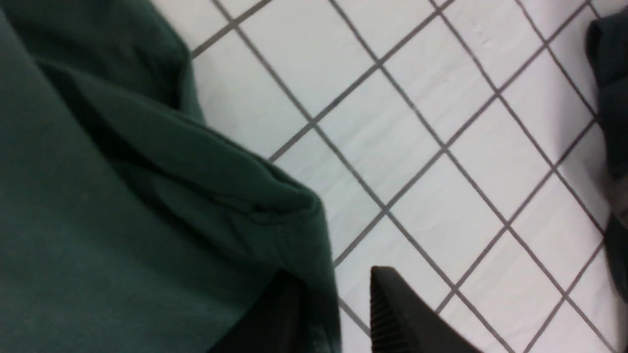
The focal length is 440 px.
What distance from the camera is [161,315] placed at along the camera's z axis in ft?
0.441

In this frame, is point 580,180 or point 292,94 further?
point 580,180

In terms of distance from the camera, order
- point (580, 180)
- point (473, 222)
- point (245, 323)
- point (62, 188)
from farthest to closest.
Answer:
point (580, 180) > point (473, 222) > point (62, 188) > point (245, 323)

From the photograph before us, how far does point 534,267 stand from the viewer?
0.709ft

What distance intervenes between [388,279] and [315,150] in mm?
86

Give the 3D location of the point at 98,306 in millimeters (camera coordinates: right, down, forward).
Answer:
(-65, 35, 129)

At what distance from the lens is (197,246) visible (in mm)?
138

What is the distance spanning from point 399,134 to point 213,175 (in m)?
0.094

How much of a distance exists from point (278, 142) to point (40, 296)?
3.64 inches

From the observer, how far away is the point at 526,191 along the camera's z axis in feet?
0.717

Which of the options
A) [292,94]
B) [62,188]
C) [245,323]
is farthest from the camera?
[292,94]

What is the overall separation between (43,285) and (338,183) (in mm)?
107

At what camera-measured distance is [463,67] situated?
0.211m

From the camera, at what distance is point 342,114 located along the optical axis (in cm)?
18.6

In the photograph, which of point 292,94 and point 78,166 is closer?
point 78,166

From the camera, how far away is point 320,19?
0.186 metres

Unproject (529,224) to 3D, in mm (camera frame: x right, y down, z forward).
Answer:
(100, 20, 218)

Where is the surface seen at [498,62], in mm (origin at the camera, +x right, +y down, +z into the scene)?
(86, -60, 219)

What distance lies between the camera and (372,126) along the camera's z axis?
191 millimetres

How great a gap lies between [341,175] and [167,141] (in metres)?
0.077

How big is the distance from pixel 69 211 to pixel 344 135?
0.104 metres

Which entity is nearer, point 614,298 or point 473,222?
point 473,222

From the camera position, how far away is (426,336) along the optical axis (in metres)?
0.081
